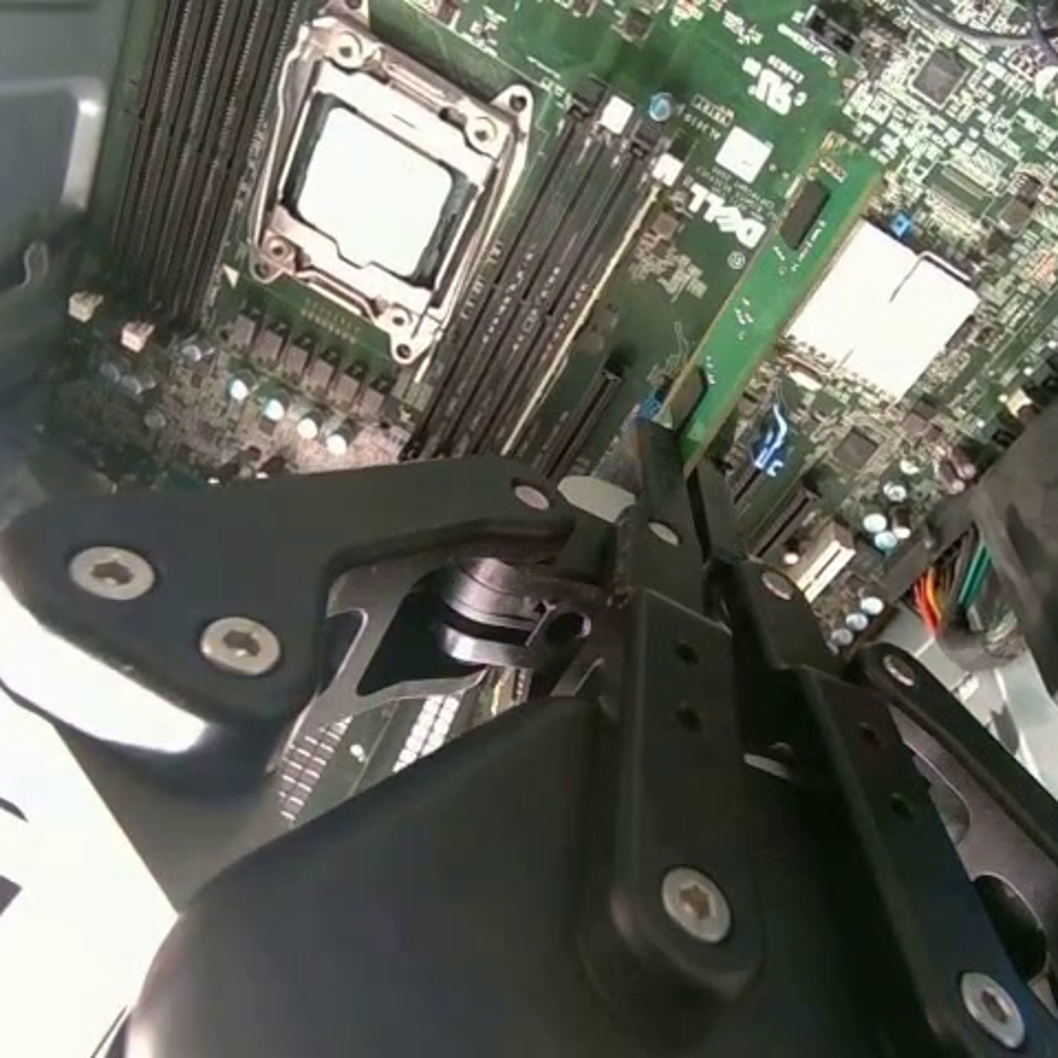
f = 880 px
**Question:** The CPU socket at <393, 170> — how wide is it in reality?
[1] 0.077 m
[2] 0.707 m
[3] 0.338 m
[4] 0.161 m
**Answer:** 1

